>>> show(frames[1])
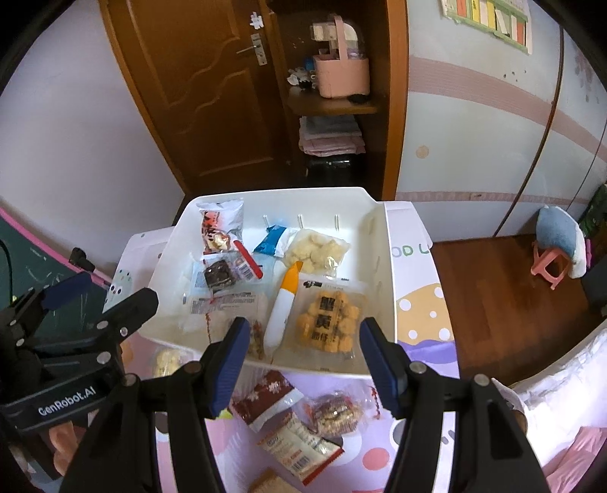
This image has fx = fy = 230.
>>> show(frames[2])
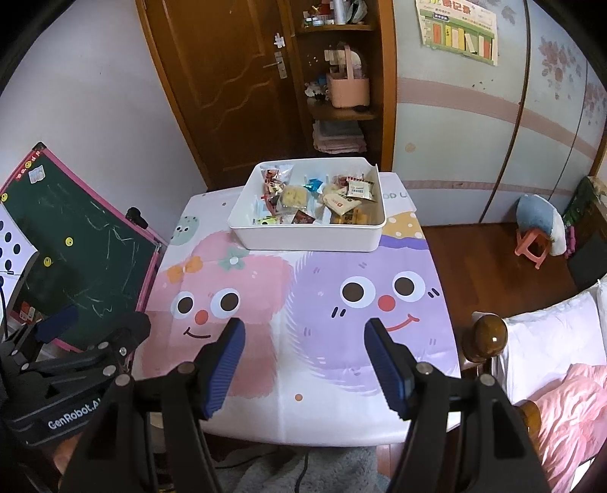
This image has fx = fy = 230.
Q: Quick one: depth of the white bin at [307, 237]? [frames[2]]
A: 45.0 centimeters
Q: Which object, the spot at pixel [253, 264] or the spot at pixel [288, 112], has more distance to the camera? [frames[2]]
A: the spot at pixel [288, 112]
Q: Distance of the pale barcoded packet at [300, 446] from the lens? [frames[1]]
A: 20.6 centimeters
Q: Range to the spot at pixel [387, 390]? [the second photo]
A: 7.7 centimeters
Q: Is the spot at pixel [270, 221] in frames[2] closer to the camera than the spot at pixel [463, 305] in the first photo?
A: yes
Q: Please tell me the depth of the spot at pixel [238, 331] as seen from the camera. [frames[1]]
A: 10.3 centimeters
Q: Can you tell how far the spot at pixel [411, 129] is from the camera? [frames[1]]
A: 59.6 centimeters
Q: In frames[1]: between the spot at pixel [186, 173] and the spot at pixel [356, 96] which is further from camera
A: the spot at pixel [186, 173]
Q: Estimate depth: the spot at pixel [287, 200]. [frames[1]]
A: 34.6 centimeters
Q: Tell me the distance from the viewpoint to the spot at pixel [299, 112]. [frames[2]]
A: 130.6 centimeters
